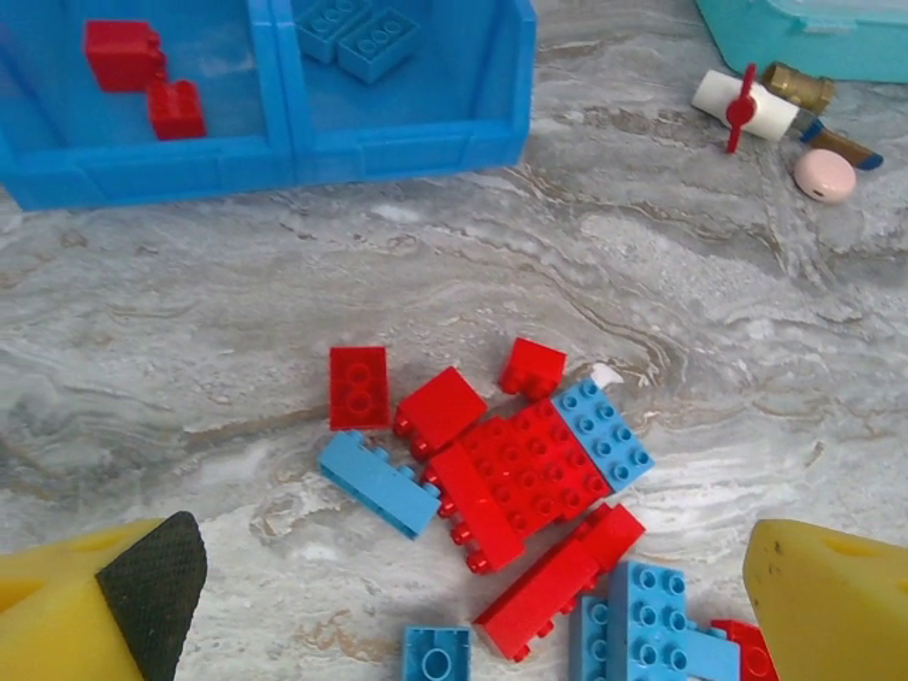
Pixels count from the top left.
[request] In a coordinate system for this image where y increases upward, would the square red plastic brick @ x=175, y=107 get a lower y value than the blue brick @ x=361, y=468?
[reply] No.
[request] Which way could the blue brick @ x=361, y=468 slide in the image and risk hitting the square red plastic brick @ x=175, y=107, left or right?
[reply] Left.
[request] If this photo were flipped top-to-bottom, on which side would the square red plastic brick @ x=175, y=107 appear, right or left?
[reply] Left.
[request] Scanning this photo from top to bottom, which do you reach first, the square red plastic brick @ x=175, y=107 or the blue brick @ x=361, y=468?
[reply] The square red plastic brick.
